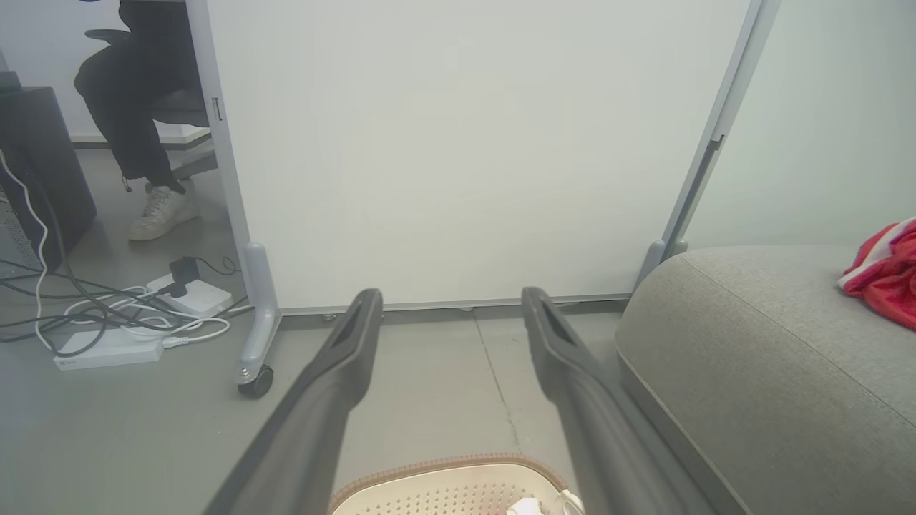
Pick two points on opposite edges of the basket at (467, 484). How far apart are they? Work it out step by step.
Physical size ≈ 24.7 cm
Edges: (350, 484), (565, 484)
Size in the image = 565 − 350 = 215 px
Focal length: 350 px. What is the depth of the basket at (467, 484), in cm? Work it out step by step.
Depth = focal length × physical size ÷ size in the image = 350 × 24.7 ÷ 215 = 40.2 cm
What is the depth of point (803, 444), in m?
0.360
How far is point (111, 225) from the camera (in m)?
1.199
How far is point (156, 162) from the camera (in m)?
1.115
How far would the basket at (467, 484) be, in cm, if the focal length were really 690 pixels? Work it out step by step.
Depth = focal length × physical size ÷ size in the image = 690 × 24.7 ÷ 215 = 79.3 cm
